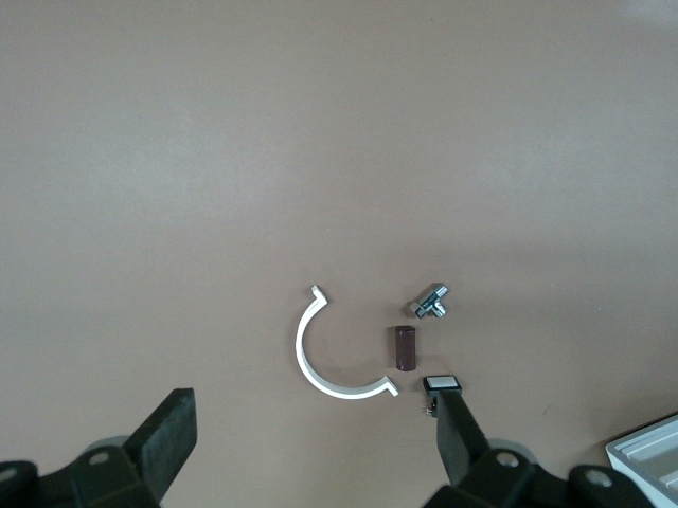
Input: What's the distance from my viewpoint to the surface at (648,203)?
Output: 60.3 centimeters
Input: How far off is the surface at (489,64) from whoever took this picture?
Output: 56.6 centimeters
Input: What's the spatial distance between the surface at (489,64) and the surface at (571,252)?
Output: 29.7 centimeters
